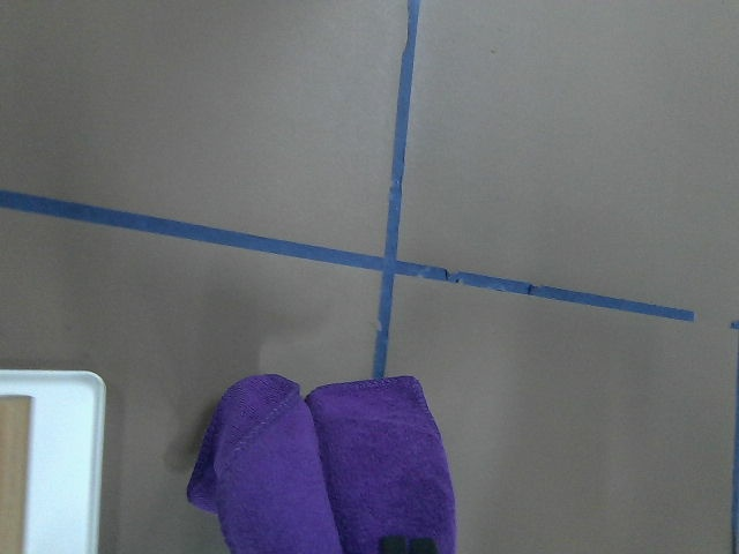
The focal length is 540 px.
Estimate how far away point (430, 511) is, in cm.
26.6
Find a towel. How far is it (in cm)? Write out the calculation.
Pixel: (383, 456)
Opposite edges: (327, 484), (445, 456)
Size in the image = √((445 − 327)² + (484 − 456)²) = 121 px
Real size ≈ 6.4 cm
Depth = focal length × real size / size in the image = 540 × 6.4 / 121 = 28.6 cm
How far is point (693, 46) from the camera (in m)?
0.54
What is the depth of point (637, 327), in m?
0.49
